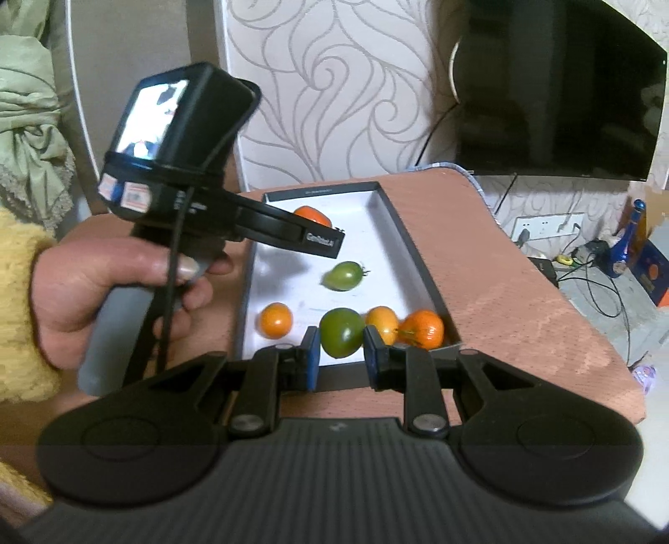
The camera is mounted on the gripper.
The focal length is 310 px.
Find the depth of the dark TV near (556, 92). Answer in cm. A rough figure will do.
51 cm

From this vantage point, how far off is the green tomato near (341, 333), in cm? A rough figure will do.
14 cm

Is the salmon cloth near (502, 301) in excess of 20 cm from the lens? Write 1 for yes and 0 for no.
1

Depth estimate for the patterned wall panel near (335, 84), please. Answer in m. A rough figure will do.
0.55 m

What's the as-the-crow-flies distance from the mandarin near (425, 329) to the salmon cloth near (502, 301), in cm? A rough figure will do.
13 cm

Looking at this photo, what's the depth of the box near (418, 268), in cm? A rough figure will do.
30 cm

